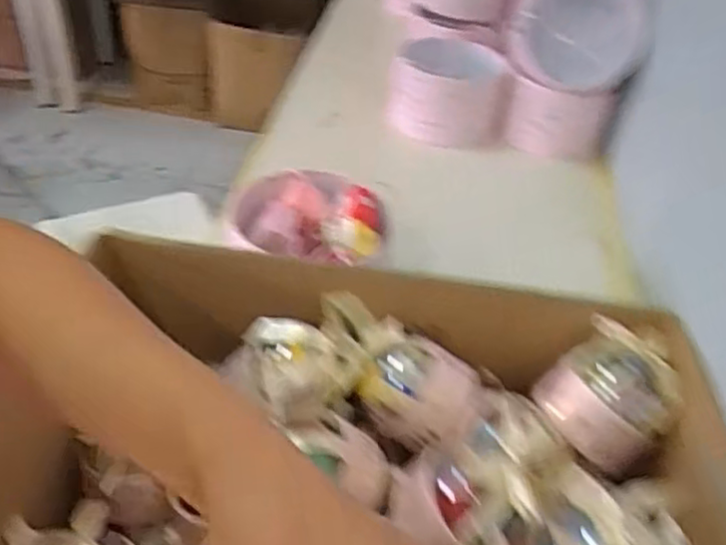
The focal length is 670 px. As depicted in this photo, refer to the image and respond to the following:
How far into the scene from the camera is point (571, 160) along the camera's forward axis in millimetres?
1375

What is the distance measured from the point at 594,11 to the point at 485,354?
38.31 inches

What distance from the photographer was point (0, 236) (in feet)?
1.025

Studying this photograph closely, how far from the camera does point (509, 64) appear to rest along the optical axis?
145.7 cm

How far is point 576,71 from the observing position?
1.384 m

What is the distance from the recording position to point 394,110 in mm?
1412

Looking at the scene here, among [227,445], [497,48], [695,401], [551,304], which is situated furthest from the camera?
[497,48]

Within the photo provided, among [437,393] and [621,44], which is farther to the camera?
[621,44]

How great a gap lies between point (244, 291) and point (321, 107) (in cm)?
103.7

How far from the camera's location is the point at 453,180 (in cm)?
142.6

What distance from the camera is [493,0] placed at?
1616mm

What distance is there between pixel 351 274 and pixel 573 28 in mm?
1017

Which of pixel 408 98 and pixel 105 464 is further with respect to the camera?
pixel 408 98

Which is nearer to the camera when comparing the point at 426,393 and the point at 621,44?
the point at 426,393

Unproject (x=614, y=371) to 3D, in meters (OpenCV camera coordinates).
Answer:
(0.192, 0.076, 0.512)

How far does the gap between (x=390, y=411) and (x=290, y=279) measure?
0.131m

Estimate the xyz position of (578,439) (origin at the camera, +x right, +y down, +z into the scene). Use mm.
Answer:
(164, 127, 509)

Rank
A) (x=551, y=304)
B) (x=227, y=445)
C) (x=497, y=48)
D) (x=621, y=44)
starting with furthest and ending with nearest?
(x=497, y=48) → (x=621, y=44) → (x=551, y=304) → (x=227, y=445)

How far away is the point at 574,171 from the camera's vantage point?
135.5cm

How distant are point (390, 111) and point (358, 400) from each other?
997 millimetres

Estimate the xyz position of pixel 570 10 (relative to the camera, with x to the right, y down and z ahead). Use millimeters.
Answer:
(405, -510, 1309)

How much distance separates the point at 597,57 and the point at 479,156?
30.1 cm

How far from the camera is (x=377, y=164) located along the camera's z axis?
1411 millimetres
